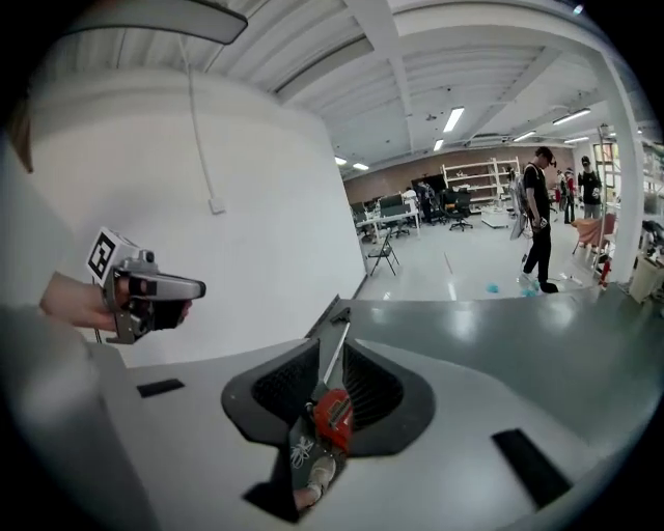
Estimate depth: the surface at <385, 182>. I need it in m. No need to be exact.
It's 5.3 m away.
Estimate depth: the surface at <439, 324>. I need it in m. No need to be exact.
It's 1.1 m away.
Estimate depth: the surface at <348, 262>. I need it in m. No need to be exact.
It's 2.3 m away.
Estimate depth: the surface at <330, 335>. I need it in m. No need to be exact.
It's 1.4 m away.
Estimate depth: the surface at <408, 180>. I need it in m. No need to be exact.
It's 5.1 m away.
